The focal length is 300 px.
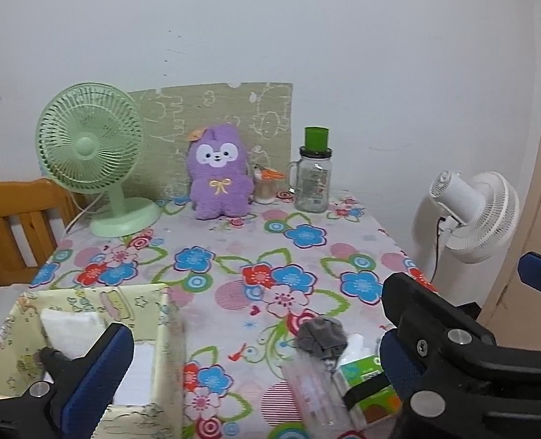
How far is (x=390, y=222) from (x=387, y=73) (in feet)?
1.508

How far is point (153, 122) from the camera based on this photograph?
662 mm

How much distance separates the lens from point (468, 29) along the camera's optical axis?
64.5cm

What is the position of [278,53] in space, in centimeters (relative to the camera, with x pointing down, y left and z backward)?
(-39.7, -2.3, -64.1)

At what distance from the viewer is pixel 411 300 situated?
9.1 cm

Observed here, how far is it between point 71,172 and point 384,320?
0.574 meters

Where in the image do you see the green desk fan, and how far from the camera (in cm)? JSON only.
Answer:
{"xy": [91, 154], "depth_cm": 44.9}

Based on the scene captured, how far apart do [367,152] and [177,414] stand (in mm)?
763

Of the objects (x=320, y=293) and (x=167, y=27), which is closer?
(x=320, y=293)

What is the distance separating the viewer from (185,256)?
515 millimetres

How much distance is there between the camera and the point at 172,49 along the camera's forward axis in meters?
0.592

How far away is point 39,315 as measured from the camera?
10.74 inches

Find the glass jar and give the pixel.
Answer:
(313,183)

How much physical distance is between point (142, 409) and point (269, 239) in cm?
42.2

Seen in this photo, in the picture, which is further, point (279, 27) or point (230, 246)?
point (279, 27)

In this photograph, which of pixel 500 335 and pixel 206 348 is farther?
pixel 500 335

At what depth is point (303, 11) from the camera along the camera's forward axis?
0.599 meters

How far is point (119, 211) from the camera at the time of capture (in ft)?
2.009

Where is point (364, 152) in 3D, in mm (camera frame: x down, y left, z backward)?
(-188, -261, -791)
